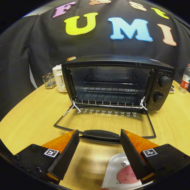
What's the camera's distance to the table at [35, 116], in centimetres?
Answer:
Maybe 25.4 centimetres.
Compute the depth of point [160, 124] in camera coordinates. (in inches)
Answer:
Estimated at 7.6 inches.
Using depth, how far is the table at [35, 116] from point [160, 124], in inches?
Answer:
Around 17.2 inches.
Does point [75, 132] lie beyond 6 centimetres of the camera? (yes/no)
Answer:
Yes.
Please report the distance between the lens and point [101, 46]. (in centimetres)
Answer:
Roughly 56.3 centimetres from the viewpoint.
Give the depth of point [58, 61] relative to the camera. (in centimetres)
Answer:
Its depth is about 68.4 centimetres.
